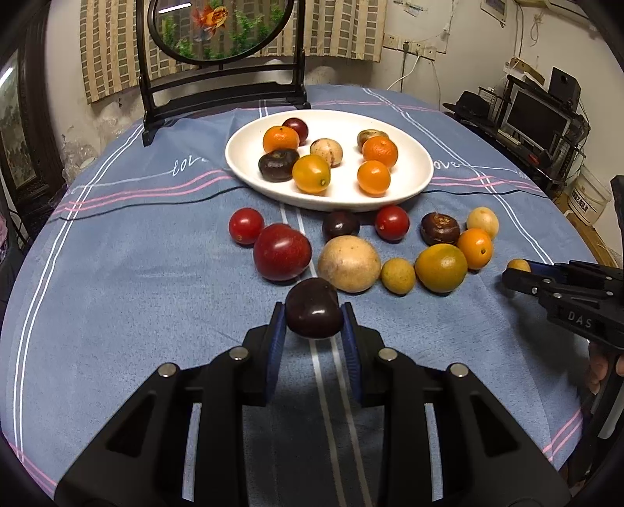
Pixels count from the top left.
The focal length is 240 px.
**Question:** From where this photo was taken, how far away is pixel <281, 172>?
(A) 421 mm
(B) 80 mm
(C) 139 mm
(D) 242 mm
**Answer:** (D) 242 mm

**Question:** Estimate depth: pixel <213, 252>.
(A) 191 mm
(B) 121 mm
(C) 302 mm
(D) 77 mm
**Answer:** (A) 191 mm

**Question:** Looking at this photo, what's the depth of the tablecloth at <117, 296>?
(A) 152 mm
(B) 106 mm
(C) 73 mm
**Answer:** (A) 152 mm

**Question:** At what distance from the camera does pixel <162, 170> appear?
(A) 428 mm
(B) 278 mm
**Answer:** (B) 278 mm

**Question:** Please report the distance between the lens and pixel <247, 446>.
(A) 198 mm
(B) 824 mm
(C) 97 mm
(D) 404 mm
**Answer:** (C) 97 mm

